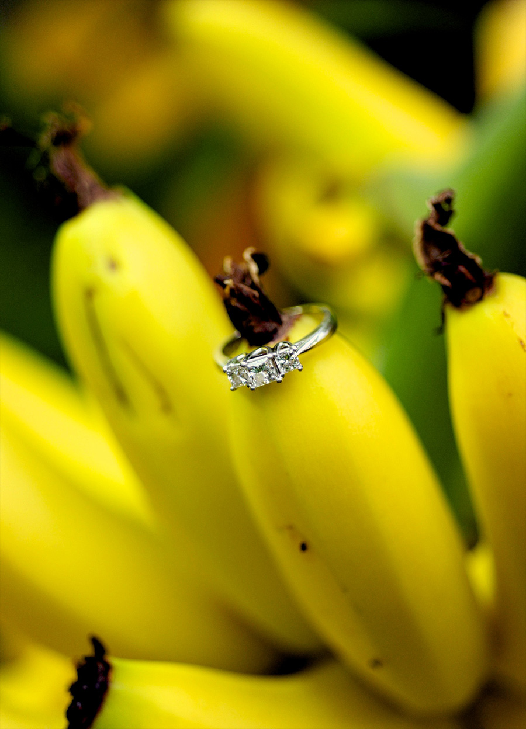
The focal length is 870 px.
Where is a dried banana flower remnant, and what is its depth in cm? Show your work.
Location: (449, 255)
Endpoints: (428, 201), (471, 303)
Size in the image = sqrt((471 - 428)^2 + (303 - 201)^2) = 111 px
Real size ≈ 1.8 cm
Distance from the camera = focal length * real size / size in the image = 870 * 1.8 / 111 = 14.1 cm
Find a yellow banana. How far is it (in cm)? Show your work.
Location: (165, 394)
Endpoints: (93, 205), (290, 649)
Size in the image = sqrt((290 - 93)^2 + (649 - 205)^2) = 486 px
Real size ≈ 9.8 cm
Distance from the camera = focal length * real size / size in the image = 870 * 9.8 / 486 = 17.5 cm
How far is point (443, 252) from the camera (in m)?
0.145
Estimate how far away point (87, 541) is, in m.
0.192
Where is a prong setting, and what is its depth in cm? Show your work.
Location: (262, 366)
Endpoints: (228, 377), (297, 355)
Size in the image = sqrt((297 - 228)^2 + (377 - 355)^2) = 72 px
Real size ≈ 1.2 cm
Distance from the camera = focal length * real size / size in the image = 870 * 1.2 / 72 = 14.5 cm
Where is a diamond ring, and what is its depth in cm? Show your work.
Location: (275, 355)
Endpoints: (228, 377), (335, 319)
Size in the image = sqrt((335 - 228)^2 + (377 - 319)^2) = 122 px
Real size ≈ 2.0 cm
Distance from the camera = focal length * real size / size in the image = 870 * 2.0 / 122 = 14.3 cm
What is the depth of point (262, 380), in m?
0.141
